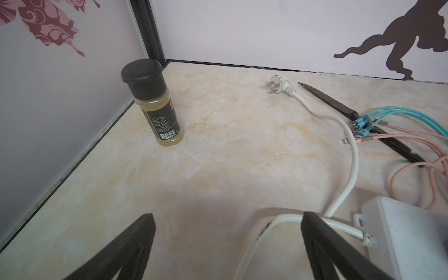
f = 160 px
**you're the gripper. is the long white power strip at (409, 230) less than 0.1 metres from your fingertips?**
no

